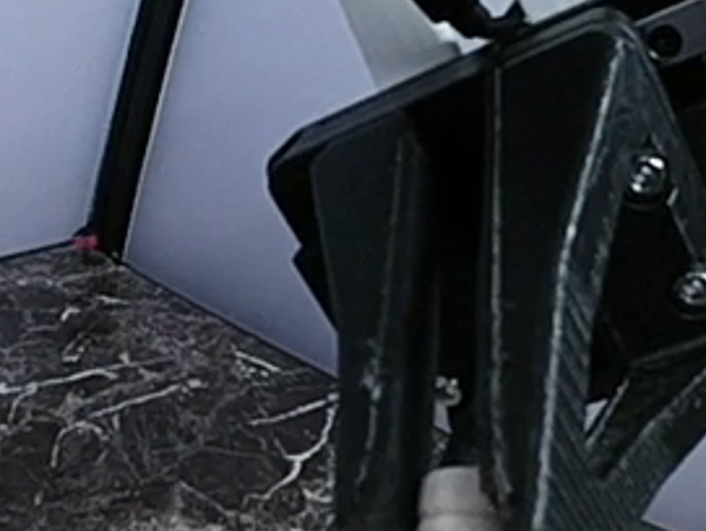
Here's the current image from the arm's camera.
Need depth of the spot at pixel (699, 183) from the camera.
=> 13.5 centimeters.
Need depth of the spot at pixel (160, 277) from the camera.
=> 87.7 centimeters.
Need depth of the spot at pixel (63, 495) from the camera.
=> 49.1 centimeters.
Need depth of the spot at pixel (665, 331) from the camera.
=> 13.6 centimeters.
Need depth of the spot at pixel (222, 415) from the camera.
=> 62.1 centimeters.
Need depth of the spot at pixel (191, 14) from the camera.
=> 82.4 centimeters.
